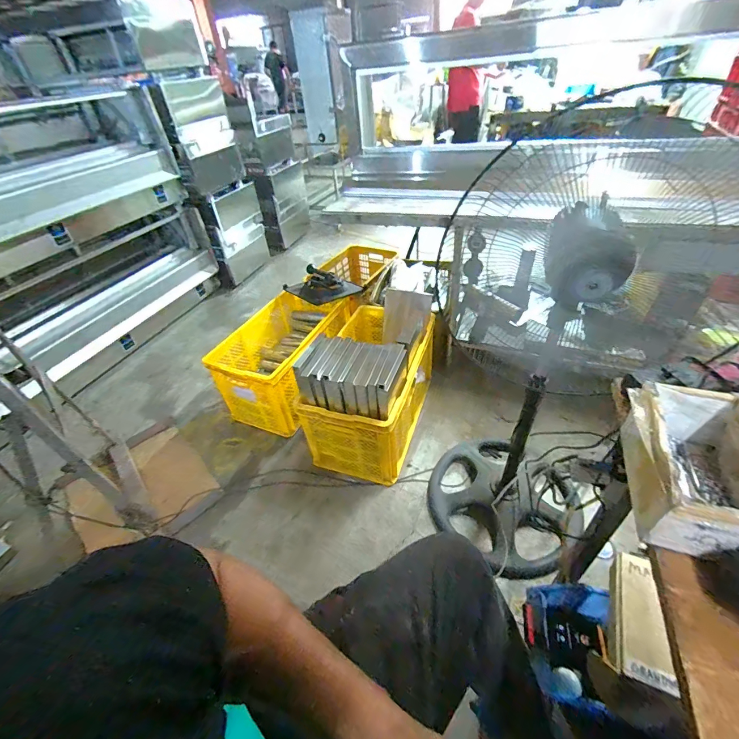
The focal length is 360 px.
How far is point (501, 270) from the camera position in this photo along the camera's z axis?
1.91 m

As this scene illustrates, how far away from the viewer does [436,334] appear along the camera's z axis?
1.71 metres

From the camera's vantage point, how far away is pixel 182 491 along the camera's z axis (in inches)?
54.68

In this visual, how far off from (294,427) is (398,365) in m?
0.68

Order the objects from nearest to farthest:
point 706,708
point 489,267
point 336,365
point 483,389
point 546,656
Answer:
point 706,708 → point 546,656 → point 336,365 → point 483,389 → point 489,267

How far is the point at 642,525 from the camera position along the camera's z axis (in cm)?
34.3

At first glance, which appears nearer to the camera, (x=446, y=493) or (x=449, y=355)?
(x=446, y=493)

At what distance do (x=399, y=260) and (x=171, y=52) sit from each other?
5.382ft

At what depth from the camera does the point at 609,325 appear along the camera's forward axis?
156.6cm

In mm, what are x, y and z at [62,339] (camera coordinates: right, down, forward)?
(-1541, -152, 1827)

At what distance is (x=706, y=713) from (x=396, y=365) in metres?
0.93

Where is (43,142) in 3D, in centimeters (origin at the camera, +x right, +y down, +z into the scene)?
(-157.0, -109.2, 175.4)

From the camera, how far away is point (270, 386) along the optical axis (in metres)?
1.37

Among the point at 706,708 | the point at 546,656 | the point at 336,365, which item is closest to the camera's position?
the point at 706,708

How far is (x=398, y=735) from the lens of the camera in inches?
10.86

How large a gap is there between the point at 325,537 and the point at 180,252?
211.3 cm

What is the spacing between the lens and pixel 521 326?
1630 mm

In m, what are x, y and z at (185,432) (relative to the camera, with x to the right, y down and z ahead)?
(-0.831, 0.283, 1.648)

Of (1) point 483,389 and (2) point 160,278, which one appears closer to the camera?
(1) point 483,389

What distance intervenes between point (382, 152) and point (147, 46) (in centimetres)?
134.7

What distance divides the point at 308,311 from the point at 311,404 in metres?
0.94

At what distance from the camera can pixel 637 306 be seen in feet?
4.84
